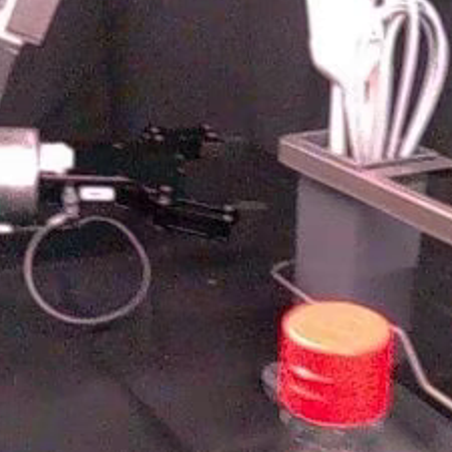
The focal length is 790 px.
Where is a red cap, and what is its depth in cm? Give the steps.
Pixel: (334, 344)
Edge pixels: (335, 302), (335, 424)
Span in the image = 424 - 302 = 122 px
Real span ≈ 3.4 cm
Distance = focal length × real span / span in the image = 790 × 3.4 / 122 = 22.0 cm
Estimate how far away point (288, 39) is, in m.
1.019
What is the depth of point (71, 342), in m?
0.543
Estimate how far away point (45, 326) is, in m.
0.563
